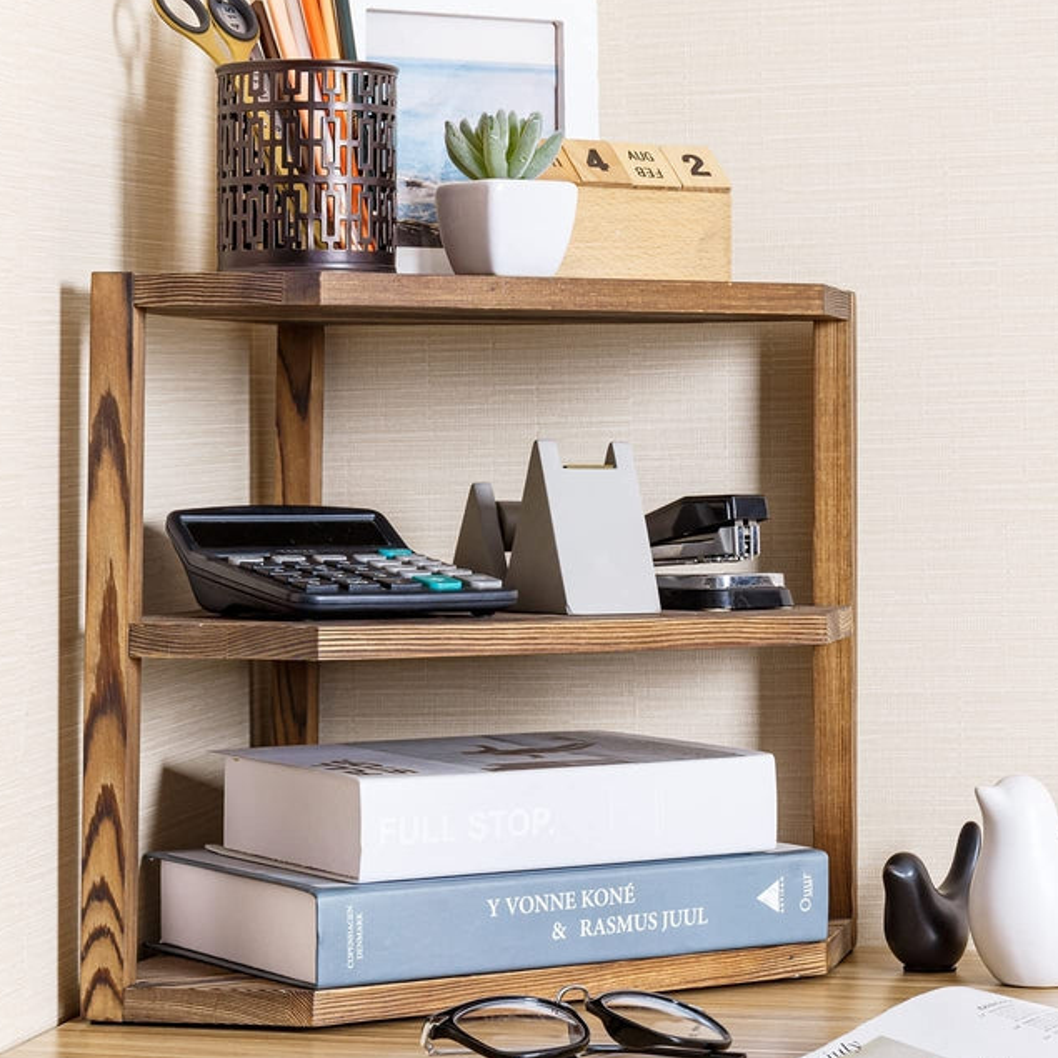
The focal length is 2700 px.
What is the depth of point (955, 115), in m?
1.393
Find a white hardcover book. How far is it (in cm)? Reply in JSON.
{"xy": [499, 805], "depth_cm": 124.4}
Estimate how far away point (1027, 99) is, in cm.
138.6
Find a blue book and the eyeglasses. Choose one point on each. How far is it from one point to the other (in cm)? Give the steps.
Blue book: at (484, 915), depth: about 122.9 cm
Eyeglasses: at (572, 1035), depth: about 116.4 cm
Difference across the image: about 5.7 cm
Depth difference = 122.9 - 116.4 = 6.5 cm
Distance = sqrt(difference across the image^2 + depth difference^2) = sqrt(5.7^2 + 6.5^2) = 8.6 cm
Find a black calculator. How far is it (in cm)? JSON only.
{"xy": [319, 563], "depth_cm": 128.0}
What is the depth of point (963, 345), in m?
1.392
